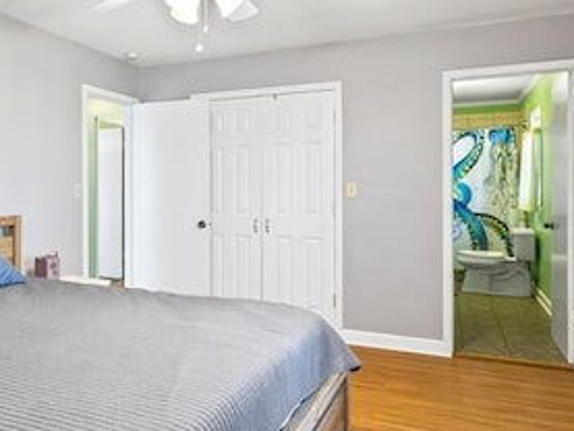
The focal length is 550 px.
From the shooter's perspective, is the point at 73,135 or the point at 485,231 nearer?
the point at 73,135

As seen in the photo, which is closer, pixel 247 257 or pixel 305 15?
pixel 305 15

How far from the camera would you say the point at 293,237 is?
469 cm

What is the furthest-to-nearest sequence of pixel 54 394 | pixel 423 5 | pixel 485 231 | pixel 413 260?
1. pixel 485 231
2. pixel 413 260
3. pixel 423 5
4. pixel 54 394

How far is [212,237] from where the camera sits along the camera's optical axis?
4844 millimetres

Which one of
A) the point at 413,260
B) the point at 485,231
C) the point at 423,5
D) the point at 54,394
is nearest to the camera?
the point at 54,394

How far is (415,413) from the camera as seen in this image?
3.34 m

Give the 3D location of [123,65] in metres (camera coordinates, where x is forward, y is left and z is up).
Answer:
(4.73, 1.50, 1.38)

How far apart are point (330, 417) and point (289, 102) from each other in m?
2.81

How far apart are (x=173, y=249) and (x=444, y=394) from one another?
238 centimetres

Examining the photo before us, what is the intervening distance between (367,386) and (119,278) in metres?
3.16

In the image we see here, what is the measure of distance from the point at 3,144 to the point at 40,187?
1.58 feet

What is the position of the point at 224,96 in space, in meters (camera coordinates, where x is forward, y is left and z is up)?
(4.74, 0.57, 1.05)

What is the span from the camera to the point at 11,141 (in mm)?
3349

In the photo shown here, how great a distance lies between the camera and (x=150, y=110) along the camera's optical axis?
481 cm

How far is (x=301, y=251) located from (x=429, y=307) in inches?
39.3

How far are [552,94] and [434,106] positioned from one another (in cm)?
131

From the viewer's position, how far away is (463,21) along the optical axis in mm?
4196

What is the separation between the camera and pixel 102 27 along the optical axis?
3.69 m

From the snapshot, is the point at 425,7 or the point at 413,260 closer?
the point at 425,7

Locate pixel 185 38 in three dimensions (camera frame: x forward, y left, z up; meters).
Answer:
(4.08, 0.79, 1.37)

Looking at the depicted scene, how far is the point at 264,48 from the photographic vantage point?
4.58 metres

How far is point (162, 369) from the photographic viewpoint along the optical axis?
66.6 inches
